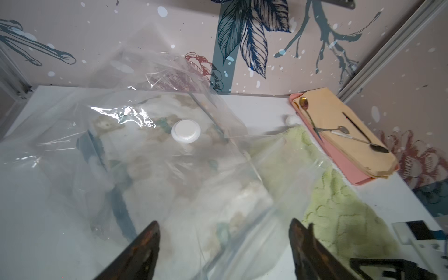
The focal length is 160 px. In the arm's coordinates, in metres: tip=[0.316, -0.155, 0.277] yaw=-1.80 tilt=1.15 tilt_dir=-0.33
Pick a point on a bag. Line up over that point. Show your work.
Bag: at (169, 174)
Where the gripper would land: (197, 249)
Offset right in the image ≈ -0.057 m
Offset up in the image ≈ 0.096 m
Image right, in the arm's axes = (cos(yaw), sin(yaw)) = (cos(-1.80), sin(-1.80)) = (-0.227, -0.974)
Image up, in the arm's axes = (-sin(yaw), cos(yaw)) = (0.974, -0.227)
Move = offset right × image right + offset up × image up = -0.057 × (-0.227, -0.974) + 0.096 × (0.974, -0.227) = (0.106, 0.034) m
Target = tip + move = (0.316, -0.155) + (0.106, 0.034) = (0.422, -0.121) m
Length of the move = √(0.106² + 0.034²) = 0.111 m
Lined up to begin with (within 0.02 m)? 0.111 ≥ 0.02, so no
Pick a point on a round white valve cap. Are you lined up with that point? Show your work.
Round white valve cap: at (186, 132)
Where the gripper would land: (197, 249)
Offset right in the image ≈ -0.043 m
Offset up in the image ≈ 0.188 m
Image right, in the arm's axes = (cos(yaw), sin(yaw)) = (cos(-1.80), sin(-1.80)) = (-0.227, -0.974)
Image up, in the arm's axes = (-sin(yaw), cos(yaw)) = (0.974, -0.227)
Move = offset right × image right + offset up × image up = -0.043 × (-0.227, -0.974) + 0.188 × (0.974, -0.227) = (0.193, -0.001) m
Target = tip + move = (0.316, -0.155) + (0.193, -0.001) = (0.509, -0.156) m
Length of the move = √(0.193² + (-0.001)²) = 0.193 m
Lined up (within 0.02 m)? 0.193 ≥ 0.02, so no
